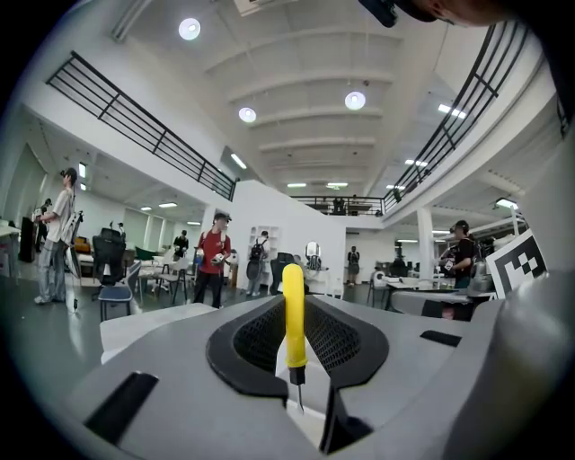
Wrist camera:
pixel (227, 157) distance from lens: 541.0 cm
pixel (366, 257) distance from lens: 539.9 cm
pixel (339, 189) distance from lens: 800.0 cm
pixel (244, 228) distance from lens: 408.9 cm
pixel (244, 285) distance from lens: 344.4 cm
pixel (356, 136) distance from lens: 467.4 cm
